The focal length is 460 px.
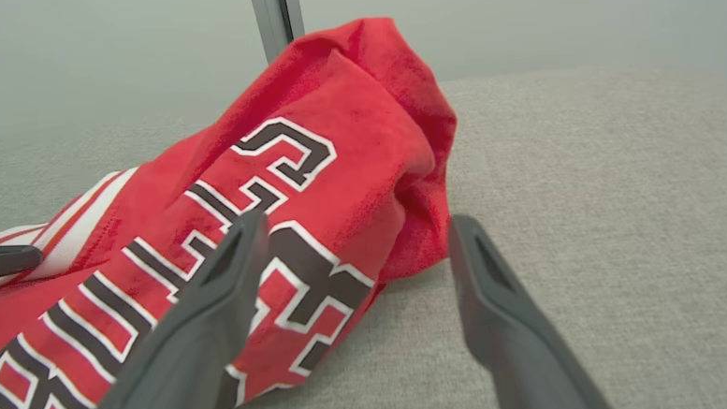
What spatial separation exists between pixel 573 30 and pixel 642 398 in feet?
1.950

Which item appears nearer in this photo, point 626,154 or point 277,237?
point 277,237

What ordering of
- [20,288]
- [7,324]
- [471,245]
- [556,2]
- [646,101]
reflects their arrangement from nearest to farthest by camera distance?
[471,245], [7,324], [20,288], [646,101], [556,2]

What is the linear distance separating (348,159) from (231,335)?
9.4 cm

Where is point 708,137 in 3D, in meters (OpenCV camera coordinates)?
(0.228, -0.045, 0.298)

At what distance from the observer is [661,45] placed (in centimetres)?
64.3

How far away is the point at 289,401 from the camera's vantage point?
18.2 cm

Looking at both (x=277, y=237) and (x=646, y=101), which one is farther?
(x=646, y=101)

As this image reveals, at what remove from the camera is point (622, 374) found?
17.9cm

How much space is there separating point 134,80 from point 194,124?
0.397 m

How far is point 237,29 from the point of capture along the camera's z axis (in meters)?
0.653

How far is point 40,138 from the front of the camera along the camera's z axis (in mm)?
409

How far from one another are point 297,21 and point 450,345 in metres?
0.570

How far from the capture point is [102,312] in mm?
164

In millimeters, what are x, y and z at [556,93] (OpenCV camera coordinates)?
(155, -90, 369)

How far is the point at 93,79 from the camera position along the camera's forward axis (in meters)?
0.701

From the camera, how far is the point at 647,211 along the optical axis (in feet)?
0.810

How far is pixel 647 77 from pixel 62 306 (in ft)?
1.436

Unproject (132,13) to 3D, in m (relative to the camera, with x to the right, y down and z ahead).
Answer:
(-0.327, -0.271, 0.639)

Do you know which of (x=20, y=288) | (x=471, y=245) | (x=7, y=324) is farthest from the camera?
(x=20, y=288)

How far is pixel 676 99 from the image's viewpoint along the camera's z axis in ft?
1.124

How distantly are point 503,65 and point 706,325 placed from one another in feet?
1.800

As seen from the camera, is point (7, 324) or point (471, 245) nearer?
point (471, 245)
